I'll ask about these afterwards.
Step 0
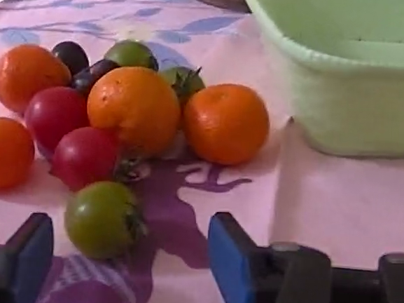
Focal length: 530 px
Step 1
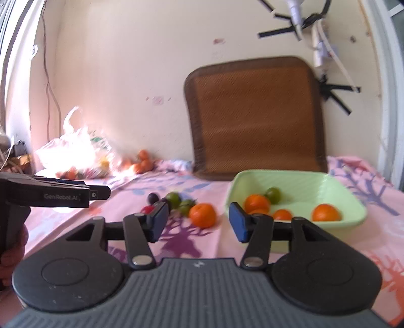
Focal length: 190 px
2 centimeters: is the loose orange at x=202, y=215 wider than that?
Yes
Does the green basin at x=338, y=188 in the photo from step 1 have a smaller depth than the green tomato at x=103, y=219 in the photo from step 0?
No
